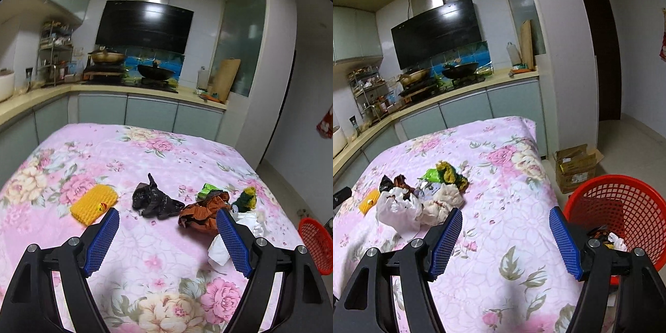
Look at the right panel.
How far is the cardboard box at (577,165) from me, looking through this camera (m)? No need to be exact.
0.98 meters

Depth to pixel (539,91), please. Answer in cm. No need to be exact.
111 centimeters

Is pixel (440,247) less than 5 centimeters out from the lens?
no

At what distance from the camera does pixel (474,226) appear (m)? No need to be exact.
0.23 meters

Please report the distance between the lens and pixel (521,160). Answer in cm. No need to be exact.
34 centimeters

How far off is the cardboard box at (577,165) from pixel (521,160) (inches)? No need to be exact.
31 inches

